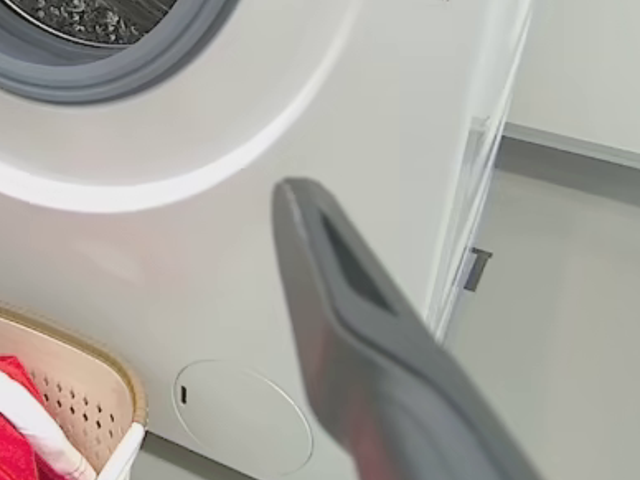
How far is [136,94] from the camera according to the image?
506 millimetres

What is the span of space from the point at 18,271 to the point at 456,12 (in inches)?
14.49

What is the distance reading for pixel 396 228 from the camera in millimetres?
485

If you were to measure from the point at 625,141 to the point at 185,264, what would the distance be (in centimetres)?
67.5

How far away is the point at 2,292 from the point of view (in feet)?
2.01

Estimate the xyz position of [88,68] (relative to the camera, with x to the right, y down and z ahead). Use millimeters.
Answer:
(-146, -112, 504)

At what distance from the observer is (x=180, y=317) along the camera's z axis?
1.866 ft

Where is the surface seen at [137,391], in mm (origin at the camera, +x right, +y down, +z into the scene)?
(-117, 99, 526)

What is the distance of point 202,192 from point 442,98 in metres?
0.15

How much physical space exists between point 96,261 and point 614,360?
53.6cm

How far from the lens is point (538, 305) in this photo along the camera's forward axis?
93.4 centimetres

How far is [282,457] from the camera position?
0.62 meters

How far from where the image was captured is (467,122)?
446 mm

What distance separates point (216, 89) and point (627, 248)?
69.6 centimetres

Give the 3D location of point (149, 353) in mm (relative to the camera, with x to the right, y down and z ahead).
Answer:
(-125, 84, 598)

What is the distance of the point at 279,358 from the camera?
56.1cm

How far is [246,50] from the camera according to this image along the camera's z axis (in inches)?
18.53
